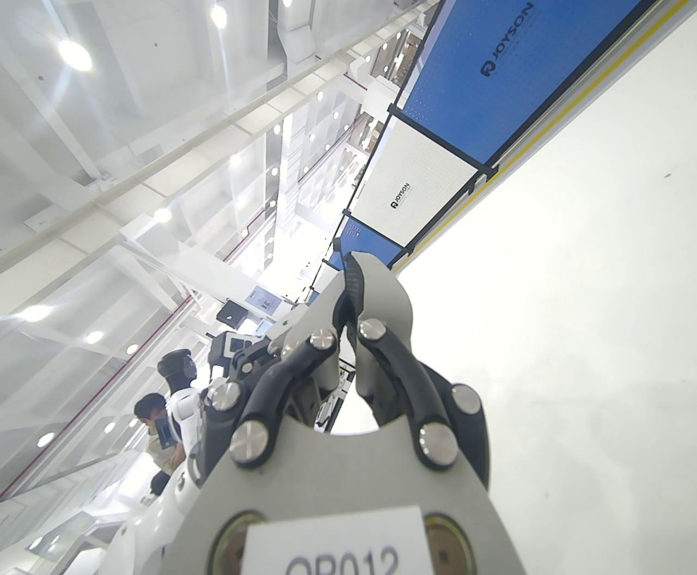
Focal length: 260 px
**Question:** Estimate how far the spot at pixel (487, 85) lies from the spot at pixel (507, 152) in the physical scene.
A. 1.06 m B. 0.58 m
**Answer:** B. 0.58 m

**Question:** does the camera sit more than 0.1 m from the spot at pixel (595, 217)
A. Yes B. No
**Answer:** A. Yes

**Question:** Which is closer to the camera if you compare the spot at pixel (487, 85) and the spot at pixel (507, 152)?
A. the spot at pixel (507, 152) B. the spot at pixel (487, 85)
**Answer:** B. the spot at pixel (487, 85)

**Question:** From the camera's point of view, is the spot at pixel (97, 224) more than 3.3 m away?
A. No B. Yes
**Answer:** B. Yes

